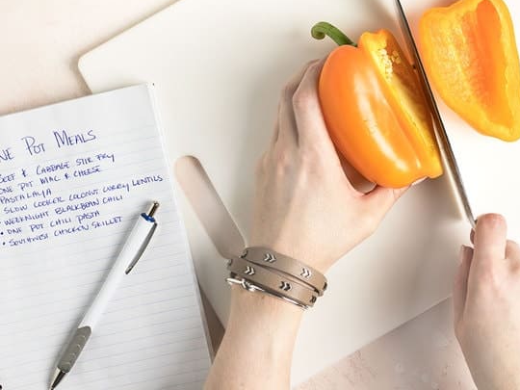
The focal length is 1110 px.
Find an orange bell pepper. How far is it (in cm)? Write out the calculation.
Pixel: (377, 110)
Edges: (326, 23), (411, 181)
Apparent size = √((411 − 326)² + (181 − 23)²) = 179 px
Real size ≈ 11.7 cm
Depth = focal length × real size ÷ apparent size = 1110 × 11.7 ÷ 179 = 72.6 cm
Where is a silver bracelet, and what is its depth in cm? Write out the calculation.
Pixel: (272, 281)
Edges: (227, 263), (316, 299)
Apparent size = √((316 − 227)² + (299 − 263)²) = 96 px
Real size ≈ 6.3 cm
Depth = focal length × real size ÷ apparent size = 1110 × 6.3 ÷ 96 = 72.8 cm
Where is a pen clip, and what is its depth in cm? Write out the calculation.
Pixel: (146, 239)
Edges: (127, 273), (157, 202)
Apparent size = √((157 − 127)² + (273 − 202)²) = 77 px
Real size ≈ 5.4 cm
Depth = focal length × real size ÷ apparent size = 1110 × 5.4 ÷ 77 = 77.8 cm
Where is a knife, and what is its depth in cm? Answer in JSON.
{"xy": [432, 103], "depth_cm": 75.0}
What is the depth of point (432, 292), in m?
0.789
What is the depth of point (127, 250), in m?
0.766
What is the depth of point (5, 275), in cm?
77.2
